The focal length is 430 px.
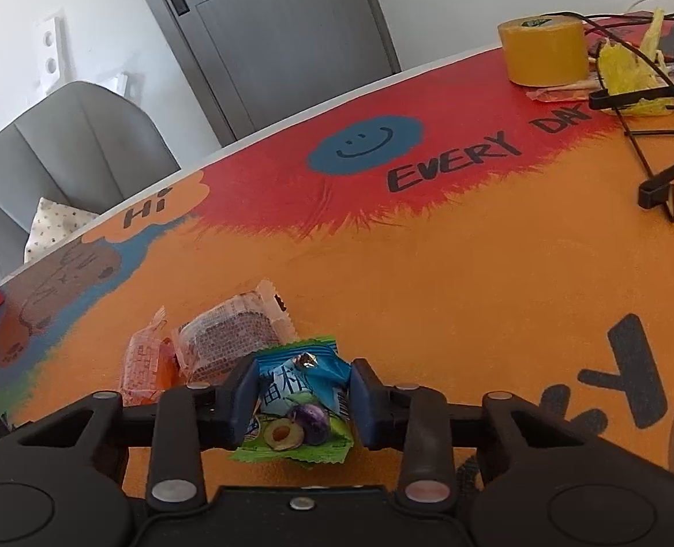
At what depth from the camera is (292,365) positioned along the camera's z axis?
12.6 centimetres

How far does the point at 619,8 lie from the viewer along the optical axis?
51.1 cm

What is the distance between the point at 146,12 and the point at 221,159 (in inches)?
57.05

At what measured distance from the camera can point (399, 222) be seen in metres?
0.240

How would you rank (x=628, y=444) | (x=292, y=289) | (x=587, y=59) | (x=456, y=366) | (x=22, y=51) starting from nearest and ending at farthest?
1. (x=628, y=444)
2. (x=456, y=366)
3. (x=292, y=289)
4. (x=587, y=59)
5. (x=22, y=51)

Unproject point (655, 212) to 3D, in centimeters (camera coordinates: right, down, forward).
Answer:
(16.5, -3.0, 17.6)

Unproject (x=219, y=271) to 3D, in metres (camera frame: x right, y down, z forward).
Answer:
(-0.073, -0.001, 0.262)

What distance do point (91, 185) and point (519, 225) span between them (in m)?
0.837

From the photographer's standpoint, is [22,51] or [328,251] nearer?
[328,251]

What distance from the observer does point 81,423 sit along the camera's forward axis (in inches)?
2.99

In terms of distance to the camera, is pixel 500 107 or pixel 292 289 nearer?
pixel 292 289

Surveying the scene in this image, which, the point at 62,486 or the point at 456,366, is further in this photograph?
the point at 456,366

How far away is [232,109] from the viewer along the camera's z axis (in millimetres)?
1689

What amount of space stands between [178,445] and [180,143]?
1.857 meters

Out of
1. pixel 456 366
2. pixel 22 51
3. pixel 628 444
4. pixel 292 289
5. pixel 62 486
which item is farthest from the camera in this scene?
pixel 22 51

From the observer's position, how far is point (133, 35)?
138.2cm

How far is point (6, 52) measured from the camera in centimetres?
121.1

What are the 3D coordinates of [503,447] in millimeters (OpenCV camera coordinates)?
(31, 32, 71)

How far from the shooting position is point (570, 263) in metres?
0.176

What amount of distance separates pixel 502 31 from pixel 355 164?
0.595ft

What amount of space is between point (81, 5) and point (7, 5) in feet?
1.157

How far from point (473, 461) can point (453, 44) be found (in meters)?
1.370

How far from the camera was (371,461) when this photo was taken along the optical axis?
0.445 feet
